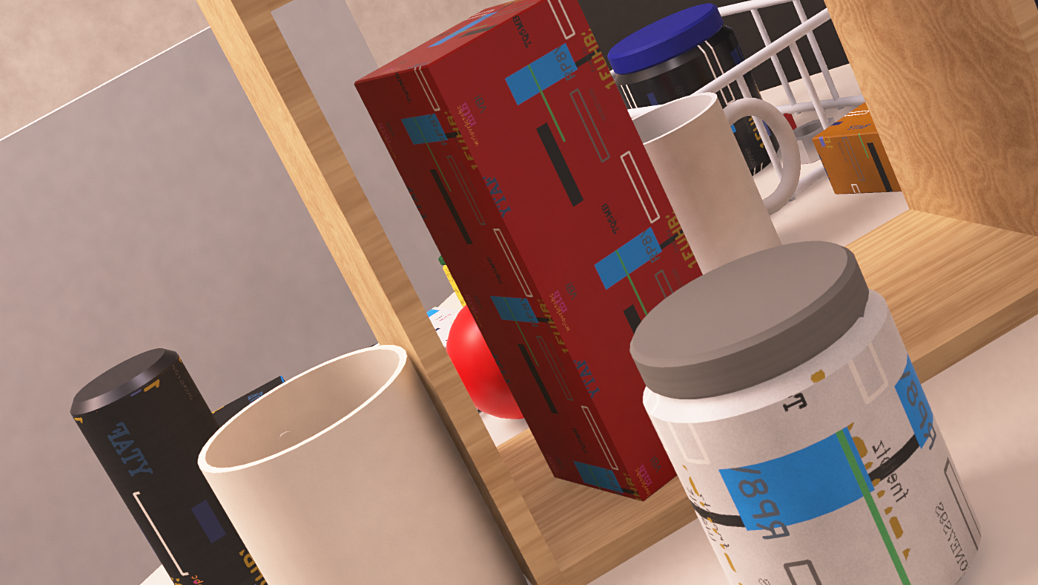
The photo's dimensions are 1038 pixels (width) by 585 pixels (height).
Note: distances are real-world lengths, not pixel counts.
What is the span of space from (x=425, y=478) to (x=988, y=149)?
0.300 m

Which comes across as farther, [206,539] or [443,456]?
[206,539]

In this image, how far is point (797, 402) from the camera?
44.4cm

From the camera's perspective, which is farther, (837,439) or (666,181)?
(666,181)

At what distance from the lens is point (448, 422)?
1.914 ft

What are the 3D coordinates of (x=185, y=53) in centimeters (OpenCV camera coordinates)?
(-26.9, -19.2, 121.3)

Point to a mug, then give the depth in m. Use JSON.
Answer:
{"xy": [355, 482], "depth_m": 0.547}

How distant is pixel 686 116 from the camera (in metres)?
0.844

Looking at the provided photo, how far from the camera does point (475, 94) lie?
1.857 ft

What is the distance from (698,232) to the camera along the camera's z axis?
795 mm

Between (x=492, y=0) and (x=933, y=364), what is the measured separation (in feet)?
12.441

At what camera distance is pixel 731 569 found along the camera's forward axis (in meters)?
0.487

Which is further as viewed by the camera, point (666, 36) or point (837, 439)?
point (666, 36)

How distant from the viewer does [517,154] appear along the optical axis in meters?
0.576

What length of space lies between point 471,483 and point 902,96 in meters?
0.294

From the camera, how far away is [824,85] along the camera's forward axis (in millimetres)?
1130

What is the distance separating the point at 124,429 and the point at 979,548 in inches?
14.10

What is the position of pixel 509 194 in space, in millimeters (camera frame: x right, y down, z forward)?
(-4, -37, 575)

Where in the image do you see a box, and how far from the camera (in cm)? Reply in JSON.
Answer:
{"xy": [543, 223], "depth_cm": 58.2}
